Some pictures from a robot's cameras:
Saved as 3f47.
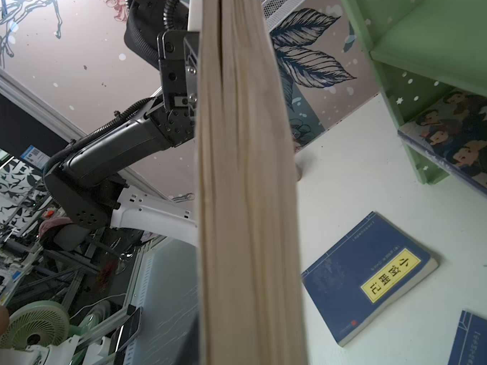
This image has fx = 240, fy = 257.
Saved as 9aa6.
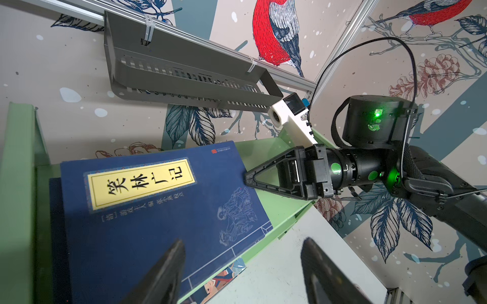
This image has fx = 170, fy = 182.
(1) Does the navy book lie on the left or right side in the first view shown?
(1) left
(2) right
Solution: (2) right
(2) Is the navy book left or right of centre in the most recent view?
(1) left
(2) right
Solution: (1) left
